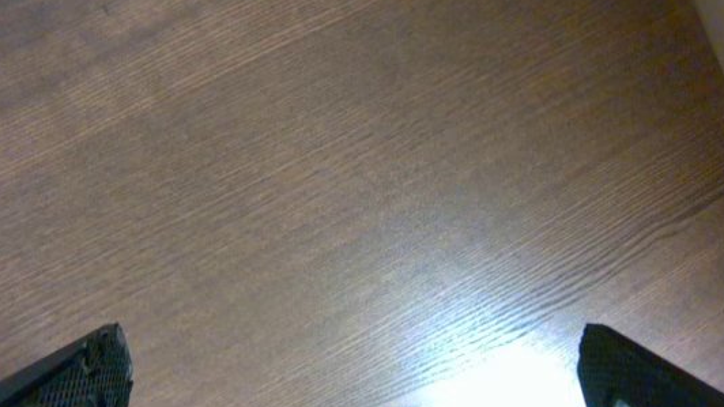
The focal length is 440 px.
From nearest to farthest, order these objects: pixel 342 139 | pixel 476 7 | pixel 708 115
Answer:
pixel 342 139
pixel 476 7
pixel 708 115

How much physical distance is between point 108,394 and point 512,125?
1.048ft

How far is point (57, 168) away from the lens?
10.66 inches

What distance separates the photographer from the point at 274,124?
30.1cm

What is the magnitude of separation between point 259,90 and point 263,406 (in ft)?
0.711

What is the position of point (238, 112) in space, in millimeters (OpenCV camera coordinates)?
(-84, -62, 295)

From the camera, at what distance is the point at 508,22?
1.111 ft

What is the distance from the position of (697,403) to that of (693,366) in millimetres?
404

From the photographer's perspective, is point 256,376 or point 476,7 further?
point 476,7

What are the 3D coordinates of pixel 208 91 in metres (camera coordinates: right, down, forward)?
(-0.103, -0.075, 0.290)

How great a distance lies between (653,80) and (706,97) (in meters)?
0.054

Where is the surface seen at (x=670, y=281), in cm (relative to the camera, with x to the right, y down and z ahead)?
(25.5, 6.4, 37.6)

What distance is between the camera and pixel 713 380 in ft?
1.272

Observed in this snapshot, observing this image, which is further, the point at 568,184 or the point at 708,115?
the point at 708,115

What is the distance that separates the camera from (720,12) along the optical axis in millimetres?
365

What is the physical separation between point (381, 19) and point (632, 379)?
28.9 centimetres

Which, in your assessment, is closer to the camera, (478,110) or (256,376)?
(256,376)

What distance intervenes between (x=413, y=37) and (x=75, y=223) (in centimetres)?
26.3

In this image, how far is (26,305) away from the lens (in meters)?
0.269

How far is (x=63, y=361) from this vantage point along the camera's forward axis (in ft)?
0.240

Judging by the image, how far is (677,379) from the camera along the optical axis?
2.86 inches

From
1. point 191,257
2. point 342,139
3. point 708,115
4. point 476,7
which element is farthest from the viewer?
point 708,115

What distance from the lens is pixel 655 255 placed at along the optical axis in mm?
372
